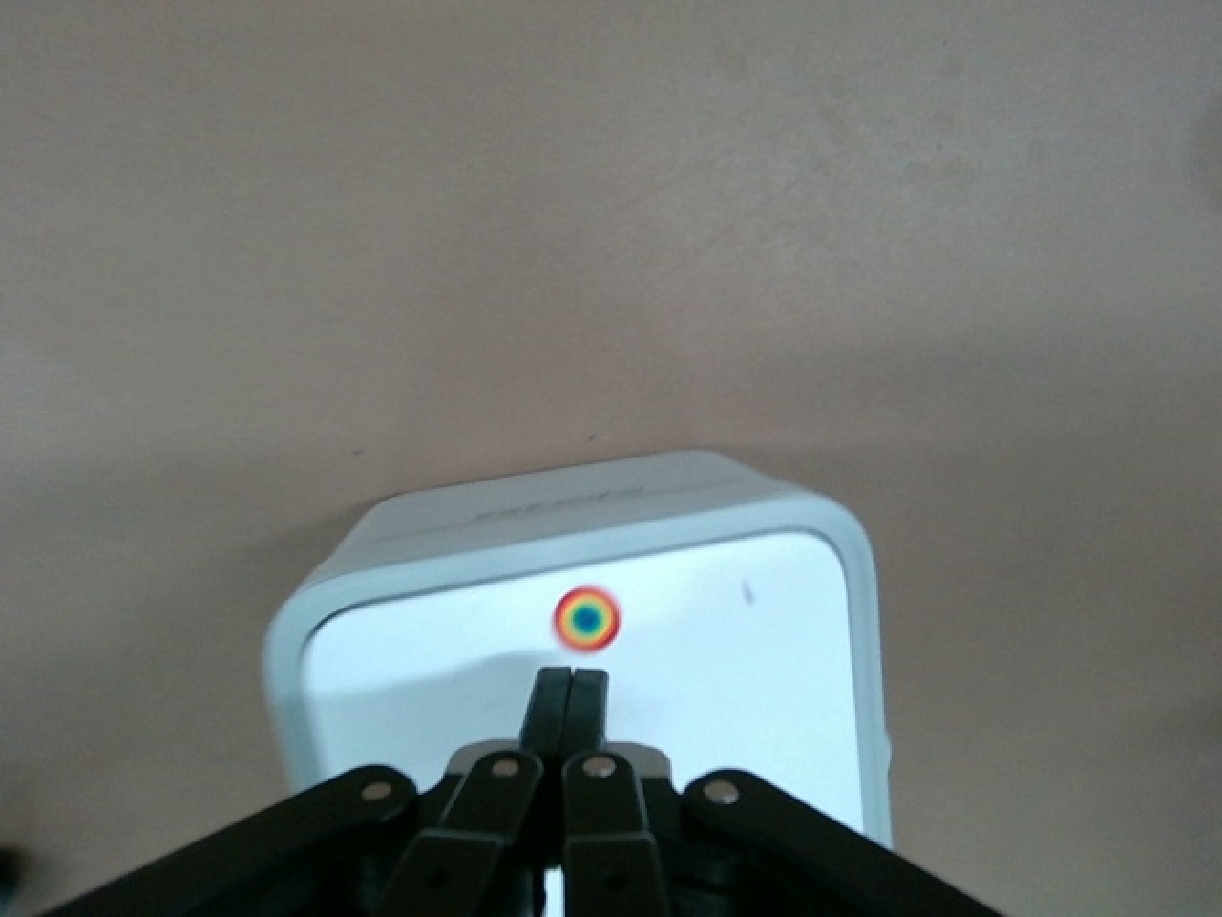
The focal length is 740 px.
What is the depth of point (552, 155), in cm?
26.6
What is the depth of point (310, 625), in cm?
16.3
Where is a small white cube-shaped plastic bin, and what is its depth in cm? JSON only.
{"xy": [690, 574], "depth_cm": 17.3}
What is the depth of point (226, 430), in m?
0.27
